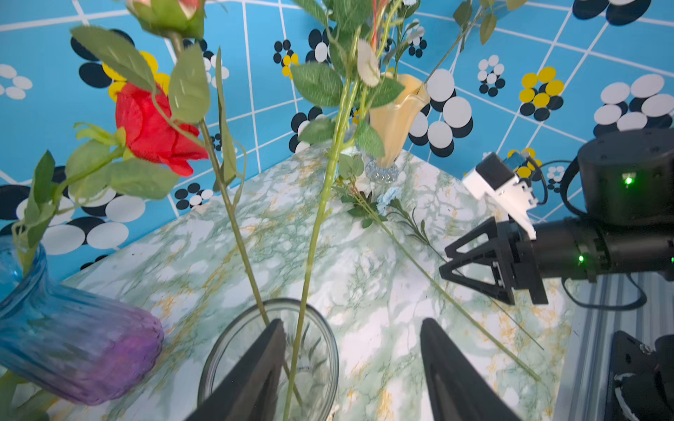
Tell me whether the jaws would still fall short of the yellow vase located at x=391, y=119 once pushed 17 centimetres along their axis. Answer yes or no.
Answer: Yes
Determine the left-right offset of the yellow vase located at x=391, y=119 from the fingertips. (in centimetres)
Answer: right: 8.9
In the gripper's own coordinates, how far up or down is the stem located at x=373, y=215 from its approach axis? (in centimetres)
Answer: down: 18.3
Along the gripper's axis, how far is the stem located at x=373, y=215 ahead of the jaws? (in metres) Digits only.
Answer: 0.391
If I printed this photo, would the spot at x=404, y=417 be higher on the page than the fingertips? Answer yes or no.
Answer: No
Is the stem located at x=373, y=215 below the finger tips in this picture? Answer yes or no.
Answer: No
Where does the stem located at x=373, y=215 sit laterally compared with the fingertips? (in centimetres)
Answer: right: 5.7
